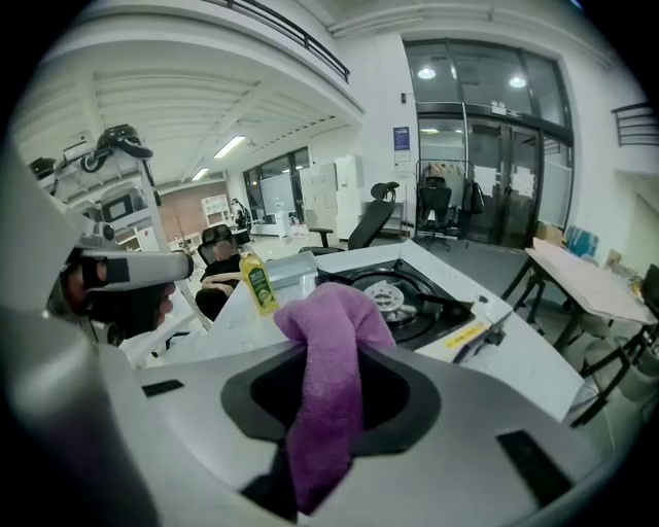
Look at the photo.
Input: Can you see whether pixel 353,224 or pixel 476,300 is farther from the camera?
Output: Pixel 353,224.
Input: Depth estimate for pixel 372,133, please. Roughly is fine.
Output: 2.4 metres.
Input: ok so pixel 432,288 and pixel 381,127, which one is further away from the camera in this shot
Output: Pixel 381,127.
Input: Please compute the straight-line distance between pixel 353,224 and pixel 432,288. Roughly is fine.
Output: 2.9 metres.
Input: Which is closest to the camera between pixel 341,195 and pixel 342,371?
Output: Pixel 342,371.
